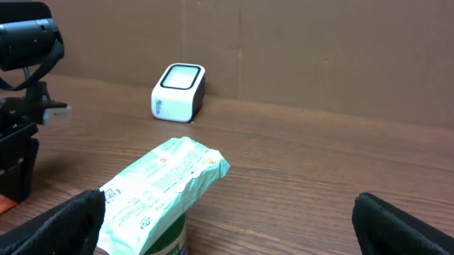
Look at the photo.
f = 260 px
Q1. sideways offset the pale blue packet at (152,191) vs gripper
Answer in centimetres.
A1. Just about 6.0 centimetres left.

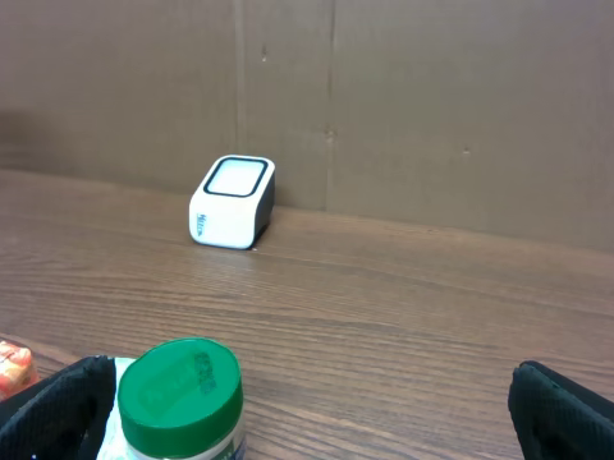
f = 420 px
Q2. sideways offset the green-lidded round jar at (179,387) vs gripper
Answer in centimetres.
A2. Just about 7.3 centimetres left.

